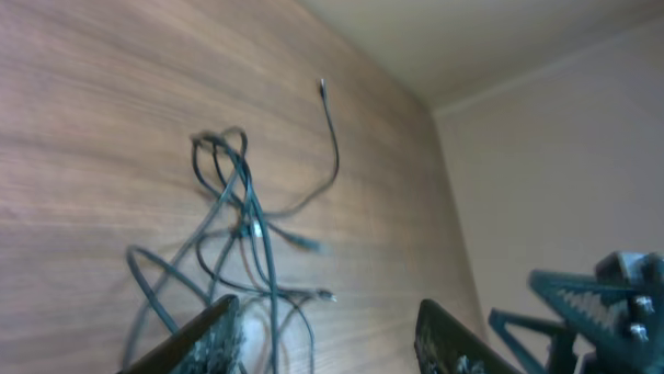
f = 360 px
3D distance between the surface at 103,54 and the surface at 6,108 (millimetres) = 86
farther of the surface at 86,302 and the surface at 357,126 = surface at 357,126
closer one (the surface at 103,54, the surface at 618,138) = surface at 103,54
the surface at 657,324 camera distance (millimetres) = 214
